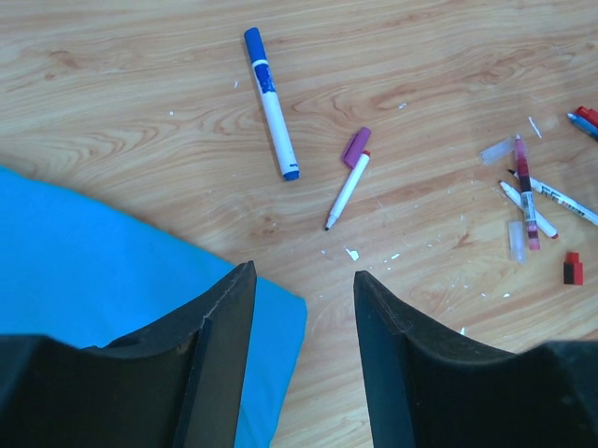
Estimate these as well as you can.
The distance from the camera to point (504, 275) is 36.7 cm.
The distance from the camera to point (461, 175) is 37.1 cm.
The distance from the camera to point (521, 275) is 37.1 cm.
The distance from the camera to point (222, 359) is 9.8 cm.
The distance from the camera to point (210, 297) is 10.6 cm.
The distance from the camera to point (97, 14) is 32.0 cm.
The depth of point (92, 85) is 31.3 cm.
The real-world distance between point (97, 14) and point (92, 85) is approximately 6.7 cm.
